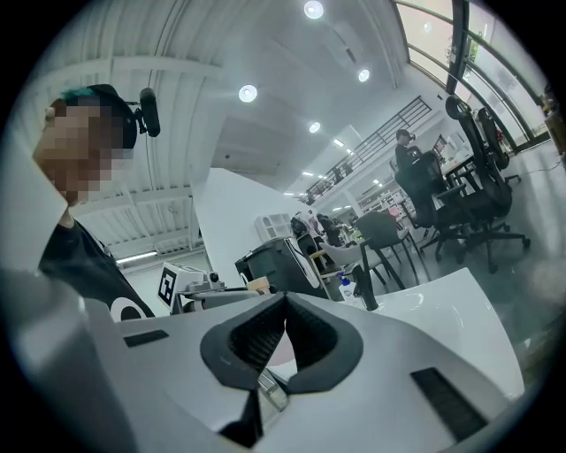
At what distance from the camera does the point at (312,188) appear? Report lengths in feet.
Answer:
23.4 feet.
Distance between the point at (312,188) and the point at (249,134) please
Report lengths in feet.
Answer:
13.7 feet.
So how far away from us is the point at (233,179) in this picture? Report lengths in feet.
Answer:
10.6 feet.
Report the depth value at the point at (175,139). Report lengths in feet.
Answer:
4.0 feet.
